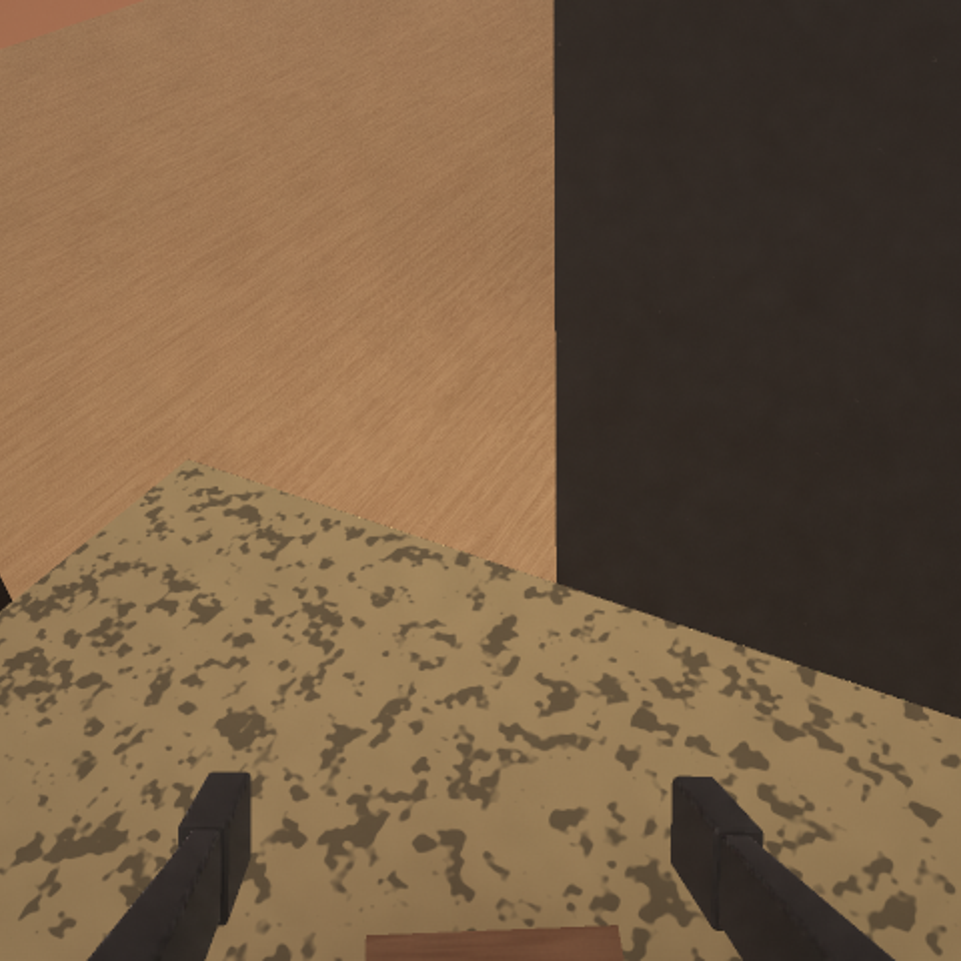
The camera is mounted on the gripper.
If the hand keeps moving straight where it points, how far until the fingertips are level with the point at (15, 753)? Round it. 0.09 metres
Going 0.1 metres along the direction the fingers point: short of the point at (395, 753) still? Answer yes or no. no
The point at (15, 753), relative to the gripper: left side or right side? left
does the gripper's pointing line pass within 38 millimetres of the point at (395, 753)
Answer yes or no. yes
